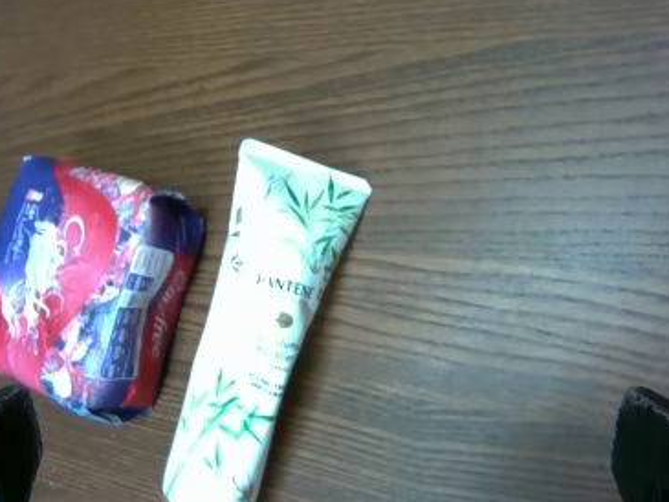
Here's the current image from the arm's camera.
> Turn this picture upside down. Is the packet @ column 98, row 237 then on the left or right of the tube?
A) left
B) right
B
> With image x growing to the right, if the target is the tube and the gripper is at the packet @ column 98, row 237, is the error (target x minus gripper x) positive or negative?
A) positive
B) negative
A
